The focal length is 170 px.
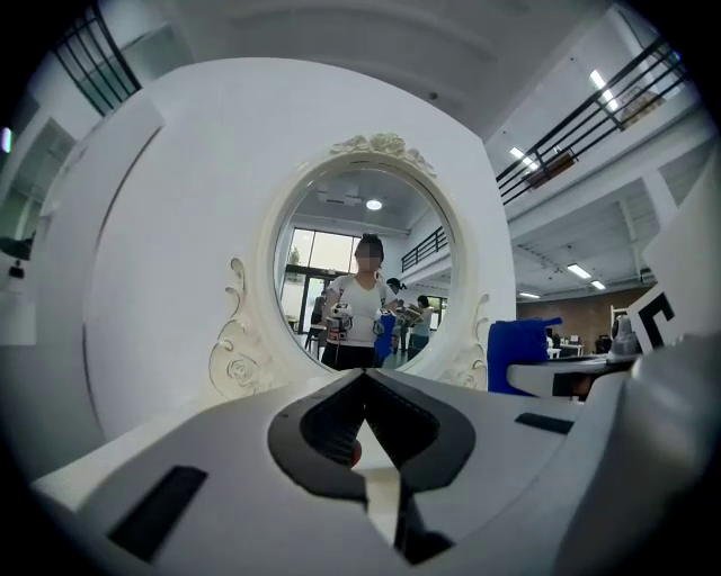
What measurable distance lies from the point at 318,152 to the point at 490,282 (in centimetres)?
58.9

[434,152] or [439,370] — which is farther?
[434,152]

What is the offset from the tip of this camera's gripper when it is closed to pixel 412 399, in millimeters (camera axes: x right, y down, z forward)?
(14, -4, -47)

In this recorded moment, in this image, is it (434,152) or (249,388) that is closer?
(249,388)

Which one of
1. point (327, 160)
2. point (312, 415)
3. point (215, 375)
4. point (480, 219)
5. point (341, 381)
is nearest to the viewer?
point (312, 415)

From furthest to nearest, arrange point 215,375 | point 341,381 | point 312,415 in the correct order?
point 215,375 → point 341,381 → point 312,415

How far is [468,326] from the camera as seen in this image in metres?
0.358

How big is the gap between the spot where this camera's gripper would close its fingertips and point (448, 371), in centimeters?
33.2

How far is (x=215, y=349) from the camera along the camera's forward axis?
0.270 m

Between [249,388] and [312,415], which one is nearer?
[312,415]

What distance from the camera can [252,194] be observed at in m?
0.328

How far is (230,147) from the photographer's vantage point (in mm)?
335

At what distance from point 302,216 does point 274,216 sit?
0.080m

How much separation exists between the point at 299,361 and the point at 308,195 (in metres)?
0.388

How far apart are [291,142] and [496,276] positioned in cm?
70.5

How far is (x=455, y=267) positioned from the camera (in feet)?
1.348

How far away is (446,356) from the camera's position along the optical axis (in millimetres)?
341

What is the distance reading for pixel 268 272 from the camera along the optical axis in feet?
1.030

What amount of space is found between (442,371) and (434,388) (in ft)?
1.090

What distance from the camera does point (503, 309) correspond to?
418mm

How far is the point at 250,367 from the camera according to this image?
0.277 meters

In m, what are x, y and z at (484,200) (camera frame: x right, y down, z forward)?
(0.434, -0.298, 0.488)

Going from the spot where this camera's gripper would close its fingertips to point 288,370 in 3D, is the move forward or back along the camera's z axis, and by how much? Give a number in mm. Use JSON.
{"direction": "forward", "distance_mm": 180}

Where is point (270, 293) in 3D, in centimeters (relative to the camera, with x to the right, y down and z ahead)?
(-18.0, 1.6, 31.1)

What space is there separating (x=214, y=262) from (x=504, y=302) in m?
0.763

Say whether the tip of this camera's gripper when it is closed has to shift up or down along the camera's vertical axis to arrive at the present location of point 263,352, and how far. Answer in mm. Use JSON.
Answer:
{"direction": "down", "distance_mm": 78}

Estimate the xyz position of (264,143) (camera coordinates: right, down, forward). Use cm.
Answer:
(-27.5, -39.8, 35.3)
